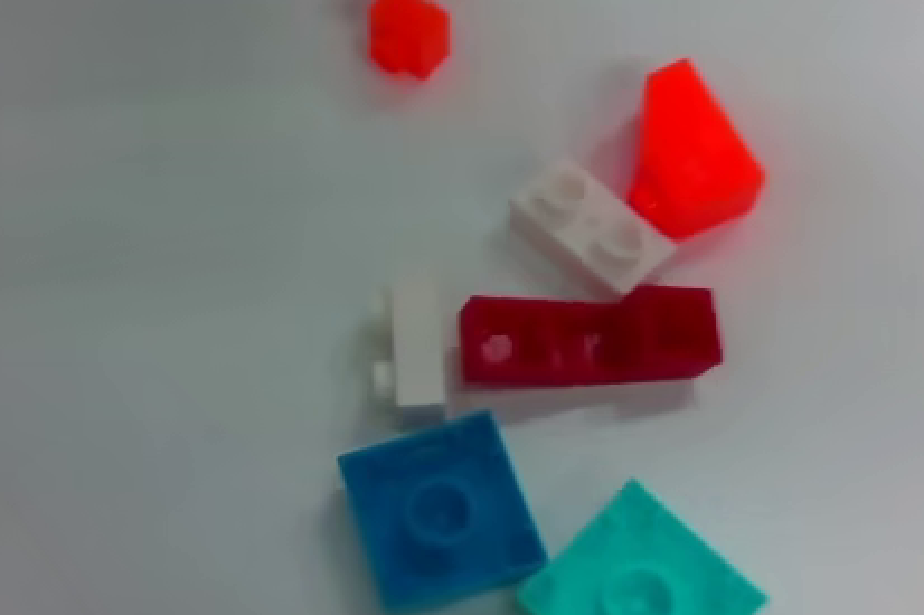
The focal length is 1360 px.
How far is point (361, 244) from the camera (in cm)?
29.4
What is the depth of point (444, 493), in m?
0.260
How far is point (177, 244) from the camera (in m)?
0.299
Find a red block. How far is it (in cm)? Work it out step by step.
Position in the image: (692, 146)
Edges: (640, 98), (722, 224)
Size in pixels = sqrt((722 - 640)**2 + (224 - 98)**2) = 150 px
Physical size ~ 3.1 cm
Depth = focal length * physical size / size in pixels = 1360 * 3.1 / 150 = 28.1 cm
